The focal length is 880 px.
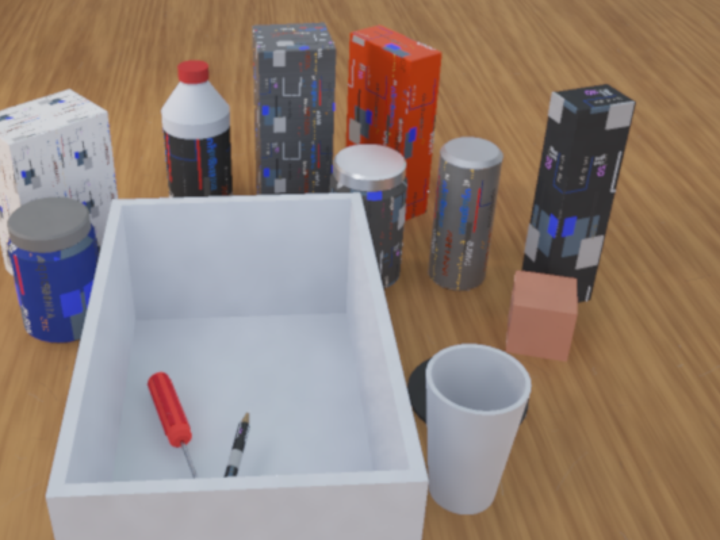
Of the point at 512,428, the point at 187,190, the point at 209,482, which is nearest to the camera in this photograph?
the point at 209,482

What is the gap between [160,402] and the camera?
2.149 feet

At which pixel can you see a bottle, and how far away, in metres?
(196, 137), 0.846 metres

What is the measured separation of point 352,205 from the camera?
0.70 m

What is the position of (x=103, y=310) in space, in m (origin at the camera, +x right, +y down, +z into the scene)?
(-0.175, 0.028, 0.593)

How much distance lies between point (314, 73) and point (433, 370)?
0.33 metres

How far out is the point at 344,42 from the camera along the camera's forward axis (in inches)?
51.83

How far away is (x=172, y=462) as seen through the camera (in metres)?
0.63

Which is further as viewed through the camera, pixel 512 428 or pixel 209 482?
pixel 512 428

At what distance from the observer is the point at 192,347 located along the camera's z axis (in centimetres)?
73.2

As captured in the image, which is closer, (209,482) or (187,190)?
(209,482)

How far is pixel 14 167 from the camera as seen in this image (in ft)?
2.29

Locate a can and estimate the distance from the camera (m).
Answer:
(464, 213), 0.765 m

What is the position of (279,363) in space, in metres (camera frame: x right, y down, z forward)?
(-0.066, 0.076, 0.721)

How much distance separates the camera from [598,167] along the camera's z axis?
28.59 inches

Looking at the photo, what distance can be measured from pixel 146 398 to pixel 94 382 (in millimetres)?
131

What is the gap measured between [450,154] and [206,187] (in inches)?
10.47

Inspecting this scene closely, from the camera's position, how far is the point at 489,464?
57.9 cm

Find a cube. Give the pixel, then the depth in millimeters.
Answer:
(542, 316), 724 millimeters

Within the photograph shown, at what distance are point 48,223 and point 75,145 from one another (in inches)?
3.39

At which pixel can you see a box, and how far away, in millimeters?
(394, 103), 844 millimeters
